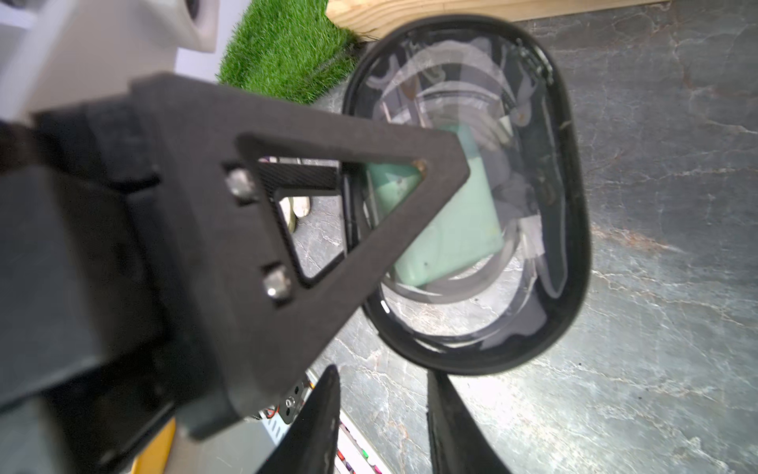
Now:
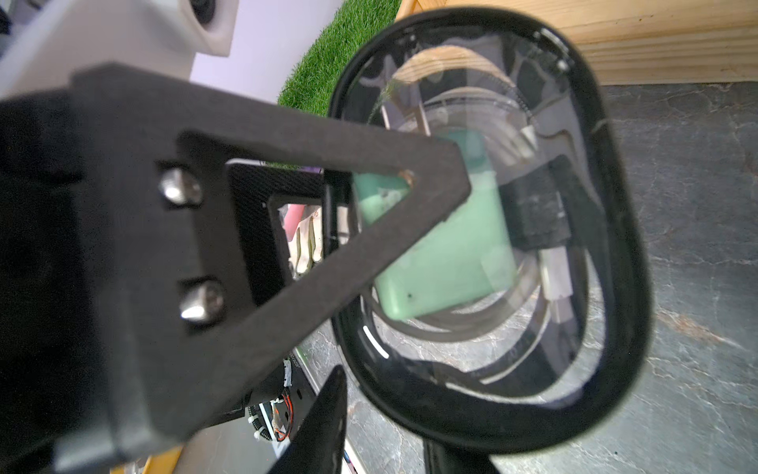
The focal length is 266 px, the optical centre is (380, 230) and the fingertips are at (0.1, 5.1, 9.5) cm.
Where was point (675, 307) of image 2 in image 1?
[626, 224]
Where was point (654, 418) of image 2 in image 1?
[611, 327]
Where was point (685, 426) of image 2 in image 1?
[636, 329]
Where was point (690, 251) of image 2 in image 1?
[638, 170]
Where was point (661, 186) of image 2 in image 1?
[611, 112]
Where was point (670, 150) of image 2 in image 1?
[618, 76]
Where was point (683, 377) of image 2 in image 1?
[634, 286]
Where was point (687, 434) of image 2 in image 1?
[638, 335]
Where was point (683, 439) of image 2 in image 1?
[635, 341]
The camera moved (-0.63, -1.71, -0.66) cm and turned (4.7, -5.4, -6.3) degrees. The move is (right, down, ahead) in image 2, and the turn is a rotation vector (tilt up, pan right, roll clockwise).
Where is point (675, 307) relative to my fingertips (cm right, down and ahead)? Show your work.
Match in image 1: (626, 224)
Lens distortion: small, but non-square pixels can throw off triangulation
Estimated depth ≈ 18.5 cm
Right of the camera ≈ 20.6 cm
Down from the camera ≈ 5.0 cm
Offset = (right, down, depth) − fingertips = (20.6, 5.0, 18.5) − (0.1, 5.1, 9.5) = (20.5, -0.1, 9.0) cm
Would the fingertips close on that exact spot? no
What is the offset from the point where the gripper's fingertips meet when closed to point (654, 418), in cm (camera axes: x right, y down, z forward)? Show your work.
Match in image 1: (611, 327)
Lens distortion: small, but non-square pixels can throw off triangulation
Estimated depth ≈ 18.0 cm
Right of the camera ≈ 18.6 cm
Down from the camera ≈ 12.0 cm
Offset = (right, down, depth) − fingertips = (18.6, 12.0, 18.0) − (0.1, 5.1, 9.5) = (18.5, 6.9, 8.5) cm
Would the fingertips close on that exact spot? no
